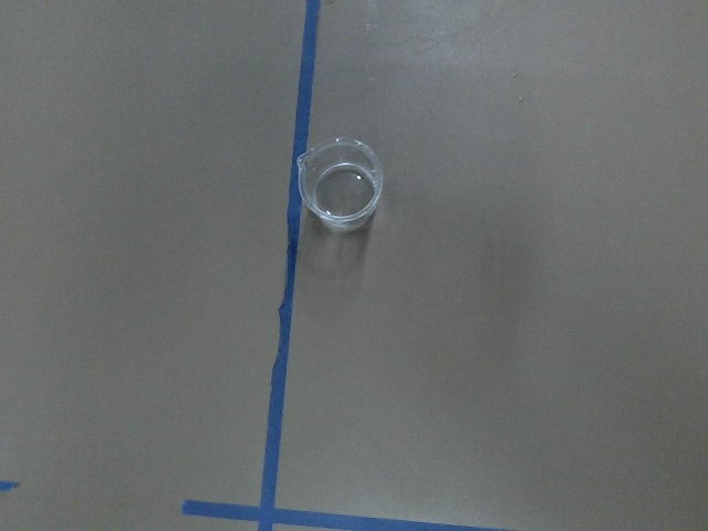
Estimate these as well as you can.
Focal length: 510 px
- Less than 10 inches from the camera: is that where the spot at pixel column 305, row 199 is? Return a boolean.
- False
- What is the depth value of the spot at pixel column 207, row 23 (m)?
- Approx. 0.366 metres
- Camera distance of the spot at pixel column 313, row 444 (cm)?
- Approx. 35.4 centimetres
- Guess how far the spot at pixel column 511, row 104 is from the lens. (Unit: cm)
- Approx. 35.6 centimetres
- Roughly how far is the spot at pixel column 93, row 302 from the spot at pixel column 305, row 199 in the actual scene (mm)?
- Approx. 169 millimetres
